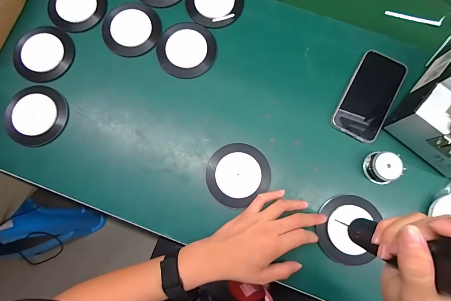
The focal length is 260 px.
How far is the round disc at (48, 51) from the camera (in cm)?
44.7
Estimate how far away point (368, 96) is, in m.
0.419
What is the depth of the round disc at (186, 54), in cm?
44.6
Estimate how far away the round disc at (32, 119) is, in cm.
42.8
